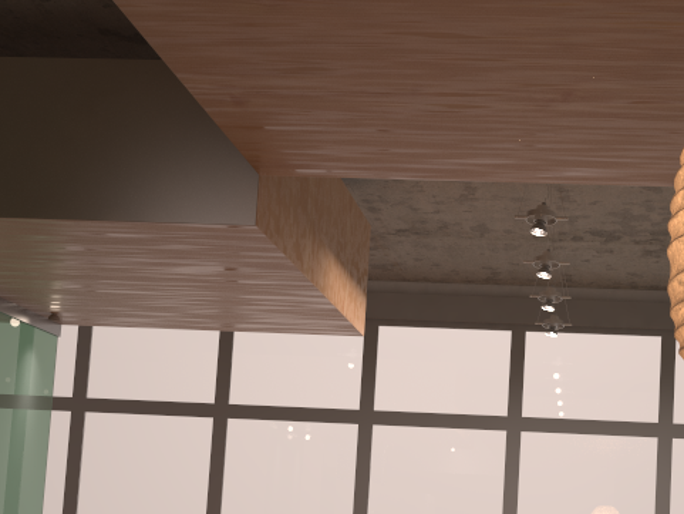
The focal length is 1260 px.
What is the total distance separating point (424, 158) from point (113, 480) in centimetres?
544

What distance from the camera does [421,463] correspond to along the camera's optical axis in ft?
27.7

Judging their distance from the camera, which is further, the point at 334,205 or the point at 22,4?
the point at 334,205

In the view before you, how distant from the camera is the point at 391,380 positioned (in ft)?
28.3

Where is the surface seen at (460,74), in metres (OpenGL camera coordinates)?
(0.31, 0.47, -3.34)

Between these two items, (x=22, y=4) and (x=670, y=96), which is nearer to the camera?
(x=670, y=96)

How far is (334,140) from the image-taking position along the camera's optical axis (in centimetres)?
395

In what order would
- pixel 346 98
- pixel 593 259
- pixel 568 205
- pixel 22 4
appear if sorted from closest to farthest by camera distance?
pixel 346 98
pixel 22 4
pixel 568 205
pixel 593 259

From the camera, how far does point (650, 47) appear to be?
3058 millimetres

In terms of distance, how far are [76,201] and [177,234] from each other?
0.35 meters

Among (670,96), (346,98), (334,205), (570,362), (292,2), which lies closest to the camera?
(292,2)

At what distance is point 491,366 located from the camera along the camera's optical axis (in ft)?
27.9

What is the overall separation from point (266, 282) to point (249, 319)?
3.03 feet

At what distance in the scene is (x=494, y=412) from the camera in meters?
8.44

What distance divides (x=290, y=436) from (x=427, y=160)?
4.88m

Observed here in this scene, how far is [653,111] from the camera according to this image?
3.47 meters

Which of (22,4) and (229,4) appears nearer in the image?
(229,4)

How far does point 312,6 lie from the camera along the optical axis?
3020 mm

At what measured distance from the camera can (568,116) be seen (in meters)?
3.56

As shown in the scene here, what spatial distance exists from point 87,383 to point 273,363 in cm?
133

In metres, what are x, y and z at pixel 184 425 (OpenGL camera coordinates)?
(-1.10, -1.17, -8.82)

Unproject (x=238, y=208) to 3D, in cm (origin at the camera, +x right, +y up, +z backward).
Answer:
(-35, 16, -437)

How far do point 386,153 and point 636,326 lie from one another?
15.6 ft
